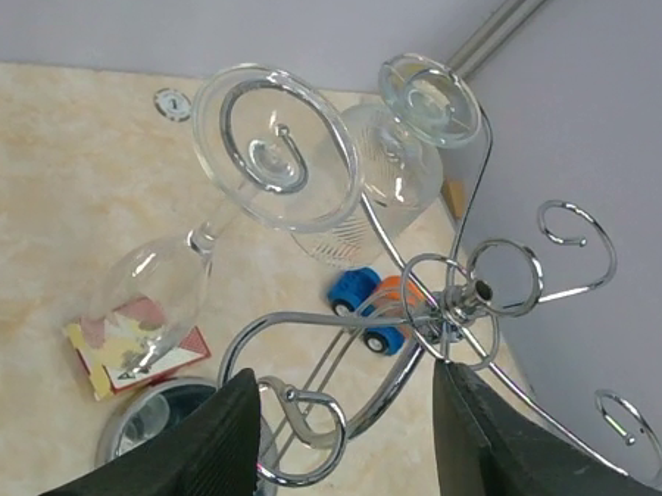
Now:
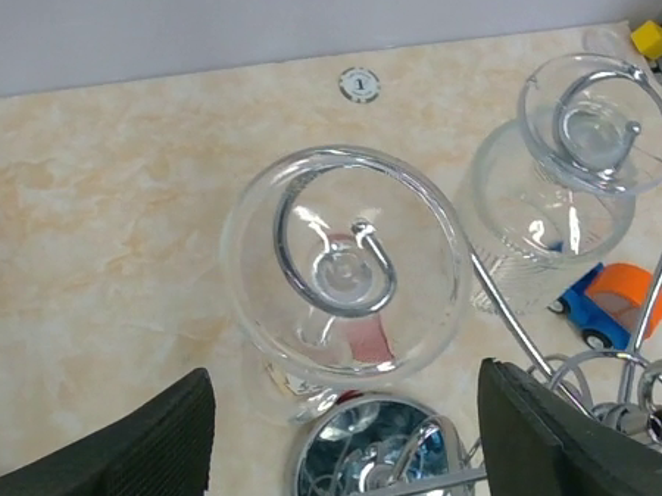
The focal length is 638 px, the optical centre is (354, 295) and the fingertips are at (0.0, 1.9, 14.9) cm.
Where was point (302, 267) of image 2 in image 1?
[242, 149]
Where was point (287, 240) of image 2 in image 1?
[231, 127]
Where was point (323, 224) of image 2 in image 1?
[255, 124]
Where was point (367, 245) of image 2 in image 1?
[287, 143]
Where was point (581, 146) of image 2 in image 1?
[419, 112]
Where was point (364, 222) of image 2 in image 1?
[284, 127]
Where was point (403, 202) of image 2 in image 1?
[310, 120]
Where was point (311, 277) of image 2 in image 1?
[249, 157]
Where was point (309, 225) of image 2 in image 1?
[246, 122]
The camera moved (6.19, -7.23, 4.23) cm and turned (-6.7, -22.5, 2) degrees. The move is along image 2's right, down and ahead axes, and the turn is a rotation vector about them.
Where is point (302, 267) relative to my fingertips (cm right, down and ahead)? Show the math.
Same point in image 1: (242, 149)
Lens distortion: small
Corrected for the turn = (242, 149) rotated by (6.7, 22.5, -2) degrees = (490, 65)
Parallax in y = 65 - 267 = -202 px
Pixels from centre = 65 - 295 = -230 px
Depth = (focal length · move down - pixels from centre · move ahead) / parallax = (638 · (-7.23) - (-230) · 4.23) / (-202) = (-4612.74 - (-972.9)) / (-202) = -3639.84 / (-202) = 18.0 cm
Right of the camera = (x - centre x) · depth / focal length = (302 - 354) · 18.0 / 638 = -1.5 cm
Down from the camera = (y - centre y) · depth / focal length = (267 - 295) · 18.0 / 638 = -0.8 cm
From the fingertips = (right, down, depth) - fingertips = (-1.5, -0.8, 18.0) - (0.0, 1.9, 14.9) = (-1.5, -2.7, 3.1) cm
Between the fingers? no
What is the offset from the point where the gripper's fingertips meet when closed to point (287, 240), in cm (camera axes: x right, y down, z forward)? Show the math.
Same point in image 1: (231, 127)
Lens distortion: small
Corrected for the turn = (231, 127) rotated by (6.7, 22.5, -2) degrees = (478, 43)
Parallax in y = 43 - 240 = -197 px
Pixels from centre = 43 - 295 = -252 px
Depth = (focal length · move down - pixels from centre · move ahead) / parallax = (638 · (-7.23) - (-252) · 4.23) / (-197) = (-4612.74 - (-1065.96)) / (-197) = -3546.78 / (-197) = 18.0 cm
Right of the camera = (x - centre x) · depth / focal length = (287 - 354) · 18.0 / 638 = -1.9 cm
Down from the camera = (y - centre y) · depth / focal length = (240 - 295) · 18.0 / 638 = -1.6 cm
From the fingertips = (right, down, depth) - fingertips = (-1.9, -1.6, 18.0) - (0.0, 1.9, 14.9) = (-1.9, -3.5, 3.1) cm
Between the fingers? no
